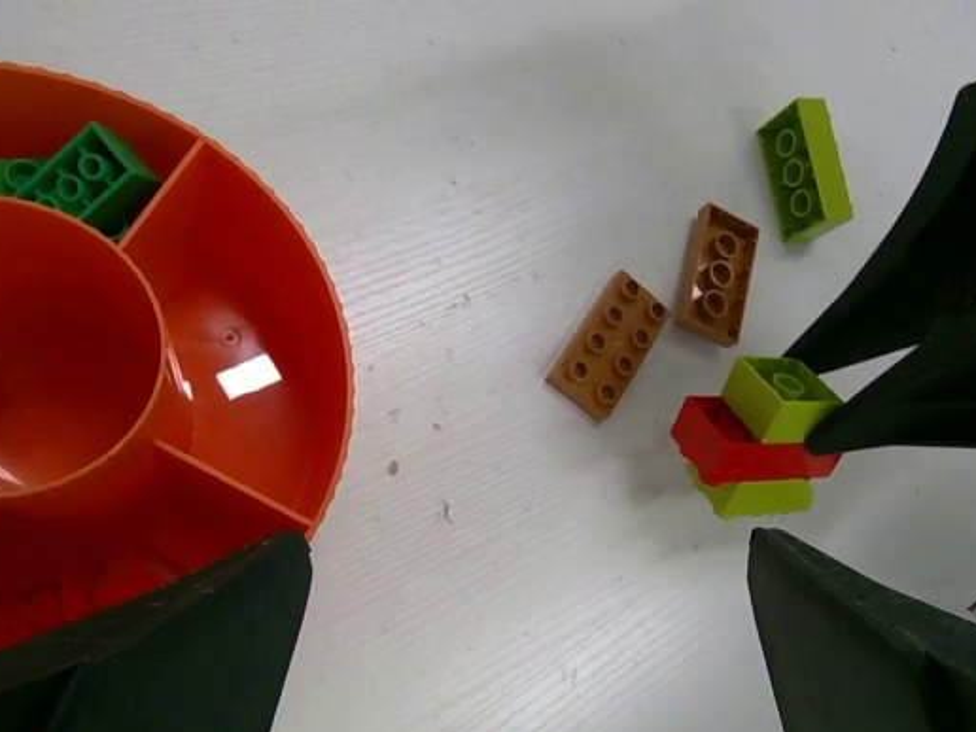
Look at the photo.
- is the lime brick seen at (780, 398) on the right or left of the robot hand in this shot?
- Right
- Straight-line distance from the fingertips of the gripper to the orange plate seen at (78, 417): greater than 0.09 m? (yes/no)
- Yes
